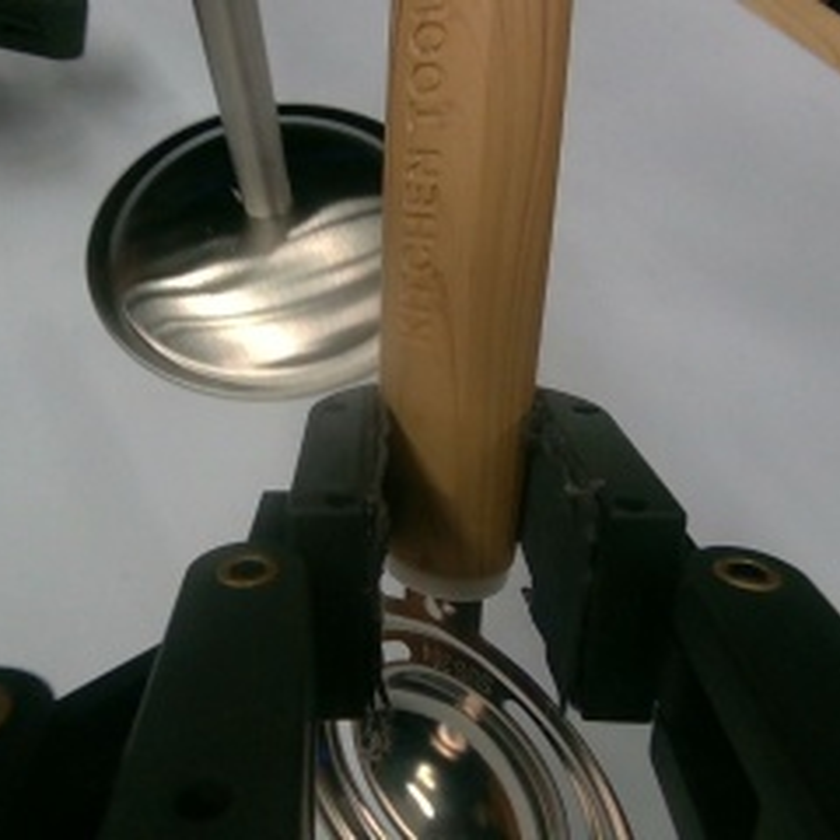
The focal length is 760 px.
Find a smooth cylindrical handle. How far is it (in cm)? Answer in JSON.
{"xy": [477, 50], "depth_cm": 8.3}
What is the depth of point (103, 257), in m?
0.297
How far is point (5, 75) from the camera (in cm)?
35.2
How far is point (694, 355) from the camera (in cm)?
27.4
